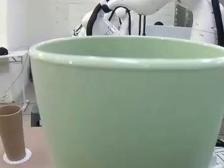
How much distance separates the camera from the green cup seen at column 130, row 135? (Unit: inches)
2.4 inches

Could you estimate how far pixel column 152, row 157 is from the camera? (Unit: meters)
0.063 meters

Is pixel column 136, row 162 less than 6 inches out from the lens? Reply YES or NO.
YES

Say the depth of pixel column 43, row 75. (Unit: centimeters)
6.3 centimeters

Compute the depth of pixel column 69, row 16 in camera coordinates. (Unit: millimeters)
4526 millimeters

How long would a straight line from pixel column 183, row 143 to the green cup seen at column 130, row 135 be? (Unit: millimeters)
16 millimeters

